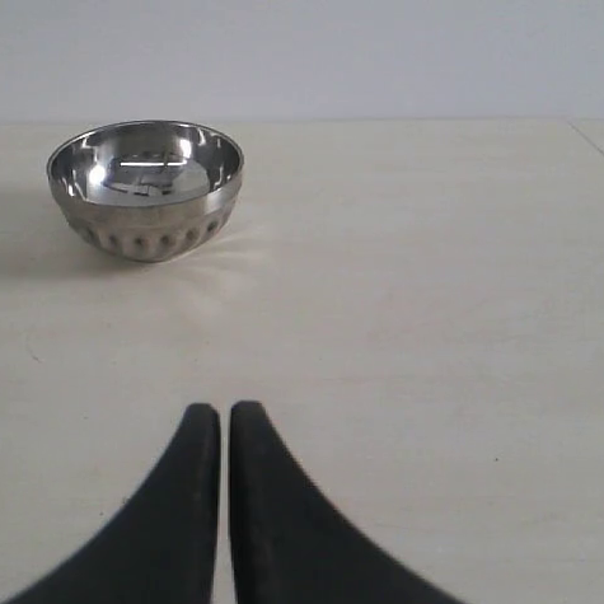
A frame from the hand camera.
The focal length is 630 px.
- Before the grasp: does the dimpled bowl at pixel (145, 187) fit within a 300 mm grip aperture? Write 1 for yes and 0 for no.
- 1
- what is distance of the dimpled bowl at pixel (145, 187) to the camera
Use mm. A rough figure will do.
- 465 mm
